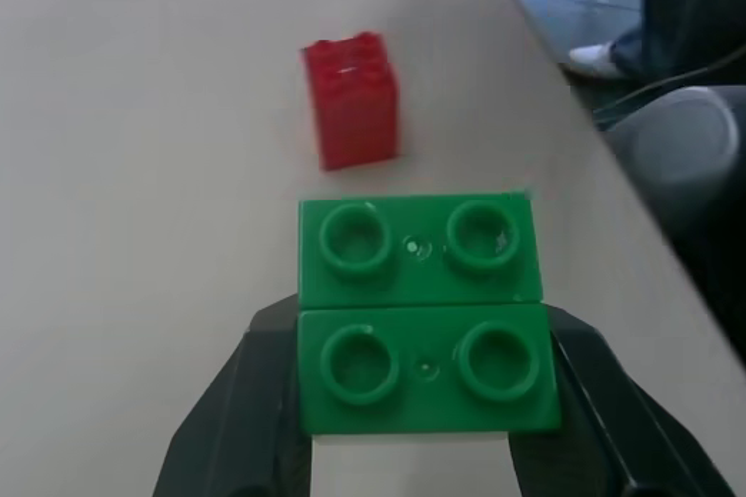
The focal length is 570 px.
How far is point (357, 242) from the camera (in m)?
0.081
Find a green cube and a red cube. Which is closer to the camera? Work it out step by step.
Green cube: pixel (445, 247), depth: about 7.8 cm
Red cube: pixel (349, 72), depth: about 18.5 cm
Compare the depths: 7.8 < 18.5
Closer: green cube
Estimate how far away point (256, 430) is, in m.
0.063
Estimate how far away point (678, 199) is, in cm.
35.7
